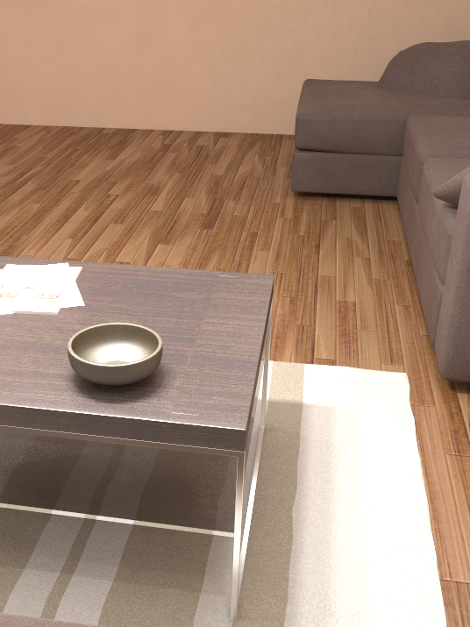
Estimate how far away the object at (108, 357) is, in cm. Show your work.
Edges: (67, 353), (162, 353)
Real size ≈ 22.0 cm
Size in pixels = 162 − 67 = 95 px
Focal length ≈ 780 px
Distance from the camera = focal length × real size ÷ size in pixels = 780 × 22.0 ÷ 95 = 180.6 cm
